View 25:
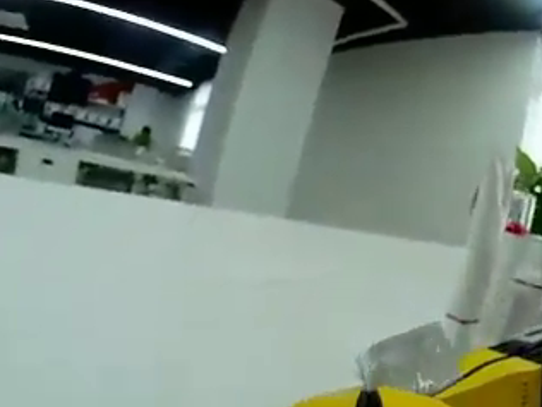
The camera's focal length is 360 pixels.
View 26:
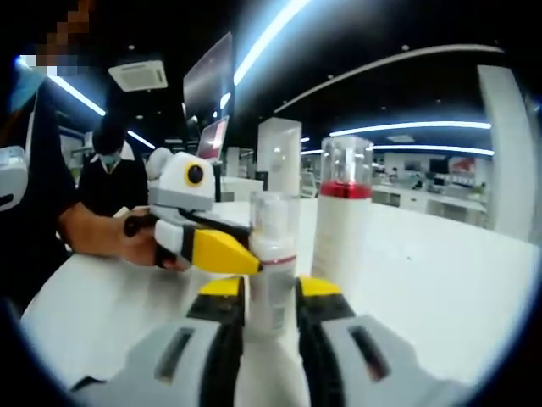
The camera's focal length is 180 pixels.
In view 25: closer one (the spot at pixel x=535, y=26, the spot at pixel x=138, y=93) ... spot at pixel x=535, y=26
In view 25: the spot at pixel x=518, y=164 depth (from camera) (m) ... 0.91
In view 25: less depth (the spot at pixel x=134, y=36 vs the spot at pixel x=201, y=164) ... spot at pixel x=201, y=164
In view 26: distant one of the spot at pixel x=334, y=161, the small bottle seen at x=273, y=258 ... spot at pixel x=334, y=161
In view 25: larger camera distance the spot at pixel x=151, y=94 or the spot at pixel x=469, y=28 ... spot at pixel x=151, y=94
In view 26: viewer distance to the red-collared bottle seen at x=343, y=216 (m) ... 0.13
